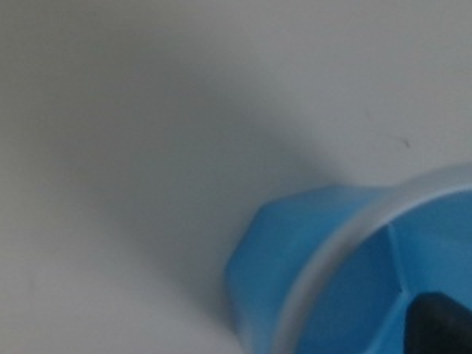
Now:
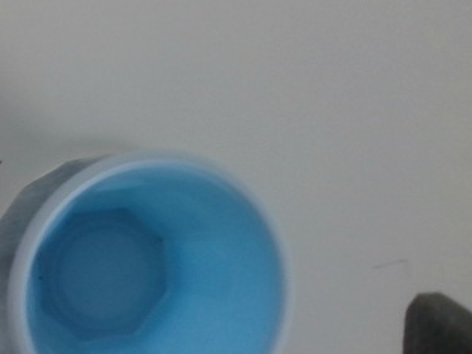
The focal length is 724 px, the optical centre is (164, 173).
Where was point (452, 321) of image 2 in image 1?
on the gripper
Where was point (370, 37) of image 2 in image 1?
out of view
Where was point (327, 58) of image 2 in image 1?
out of view
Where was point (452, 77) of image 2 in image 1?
out of view
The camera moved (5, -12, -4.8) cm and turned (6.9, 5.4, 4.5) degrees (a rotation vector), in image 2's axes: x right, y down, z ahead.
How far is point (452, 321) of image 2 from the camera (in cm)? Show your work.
Same point in image 1: it moves with the camera, so can't triangulate
Estimated depth ≈ 10.5 cm
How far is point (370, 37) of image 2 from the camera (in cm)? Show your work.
Same point in image 1: out of view, so can't triangulate
Estimated depth ≈ 27.8 cm
